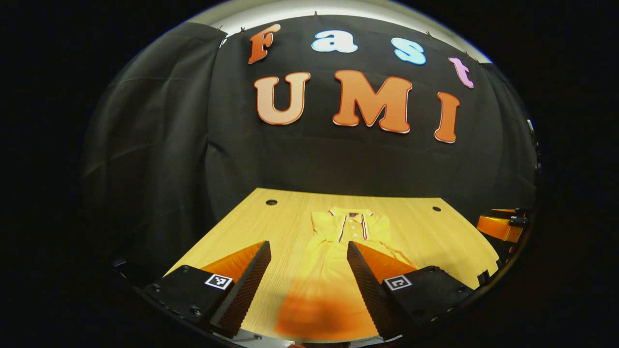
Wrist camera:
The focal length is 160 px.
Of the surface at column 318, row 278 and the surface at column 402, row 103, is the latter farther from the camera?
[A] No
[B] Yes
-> B
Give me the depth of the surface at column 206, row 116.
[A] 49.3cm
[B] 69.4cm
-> B
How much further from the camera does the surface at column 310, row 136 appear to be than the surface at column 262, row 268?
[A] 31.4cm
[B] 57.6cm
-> B
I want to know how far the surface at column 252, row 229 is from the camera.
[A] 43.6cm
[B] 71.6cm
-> A
